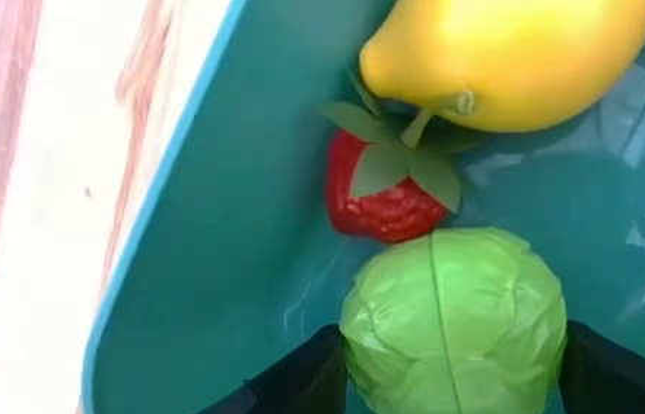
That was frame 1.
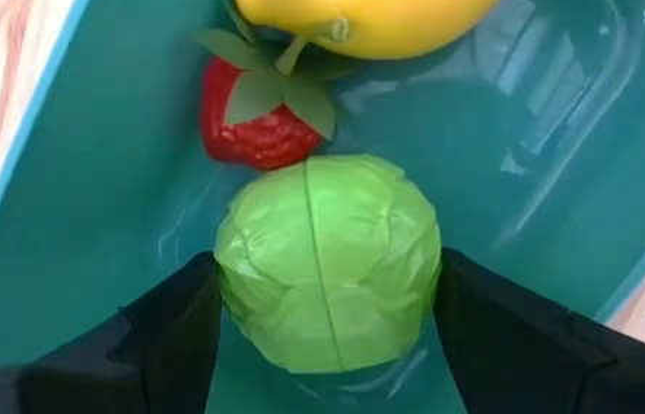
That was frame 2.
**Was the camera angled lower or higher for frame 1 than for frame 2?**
Higher.

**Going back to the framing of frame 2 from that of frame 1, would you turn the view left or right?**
Right.

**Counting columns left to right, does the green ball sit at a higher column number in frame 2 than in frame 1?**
No.

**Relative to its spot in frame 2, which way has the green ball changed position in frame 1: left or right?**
Right.

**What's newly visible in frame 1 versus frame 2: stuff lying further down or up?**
Up.

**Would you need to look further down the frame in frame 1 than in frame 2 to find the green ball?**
Yes.

